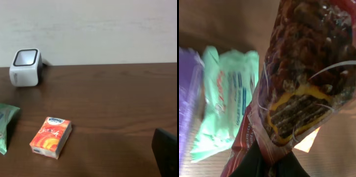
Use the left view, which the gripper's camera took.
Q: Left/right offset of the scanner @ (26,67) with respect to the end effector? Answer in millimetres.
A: 129 mm to the left.
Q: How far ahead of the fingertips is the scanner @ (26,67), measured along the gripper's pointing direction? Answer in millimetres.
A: 383 mm.
